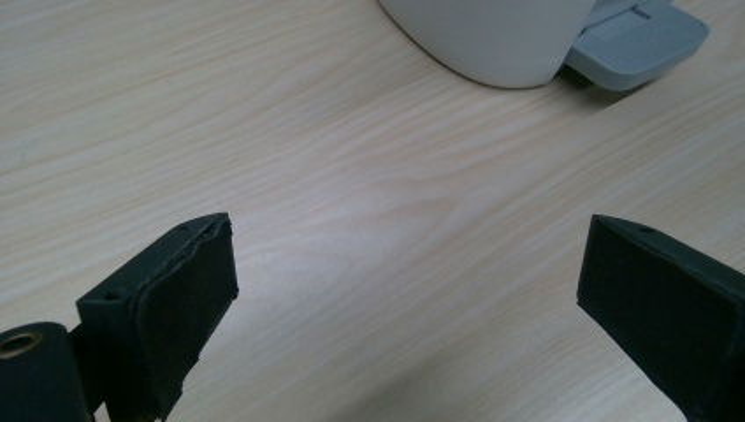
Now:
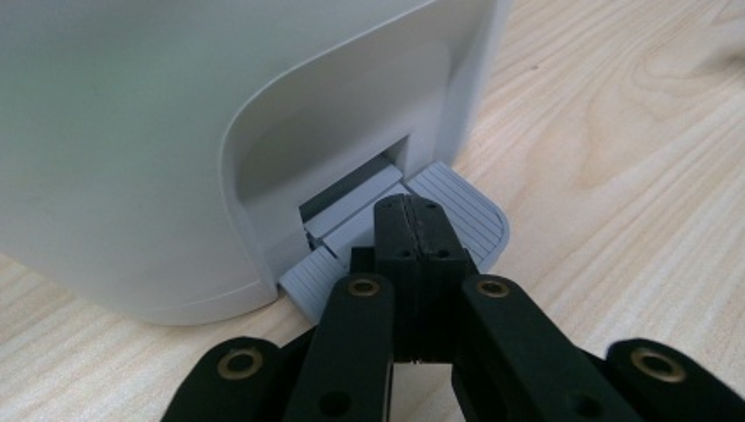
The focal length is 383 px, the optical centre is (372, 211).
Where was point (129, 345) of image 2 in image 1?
[471, 92]
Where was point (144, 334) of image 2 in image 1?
[477, 89]
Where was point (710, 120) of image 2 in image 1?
out of view
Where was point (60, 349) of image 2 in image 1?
[437, 89]
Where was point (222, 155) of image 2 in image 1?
out of view
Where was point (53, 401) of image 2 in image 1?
[442, 107]
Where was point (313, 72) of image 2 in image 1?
out of view
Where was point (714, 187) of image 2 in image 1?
out of view
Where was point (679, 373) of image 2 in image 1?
on the gripper
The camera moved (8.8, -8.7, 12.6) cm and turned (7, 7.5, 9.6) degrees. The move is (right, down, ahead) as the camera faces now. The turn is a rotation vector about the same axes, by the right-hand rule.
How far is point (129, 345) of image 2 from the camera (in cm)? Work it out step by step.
In image 1: (471, 92)
Lens distortion: small
With the camera's turn undone = (471, 92) rotated by (-7, -7.5, -9.6) degrees = (401, 134)
Shift in x = 401 - 129 = 272 px
Pixels from centre = 401 - 372 = 29 px
Depth = (focal length · move right - pixels from centre · move ahead) / shift = (383 · 8.8 - 29 · 12.6) / 272 = (3370.4 - 365.4) / 272 = 3005 / 272 = 11.0 cm
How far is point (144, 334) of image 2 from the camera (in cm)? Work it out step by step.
In image 1: (477, 89)
Lens distortion: small
With the camera's turn undone = (477, 89) rotated by (-7, -7.5, -9.6) degrees = (406, 130)
Shift in x = 406 - 144 = 262 px
Pixels from centre = 406 - 372 = 34 px
Depth = (focal length · move right - pixels from centre · move ahead) / shift = (383 · 8.8 - 34 · 12.6) / 262 = (3370.4 - 428.4) / 262 = 2942 / 262 = 11.2 cm
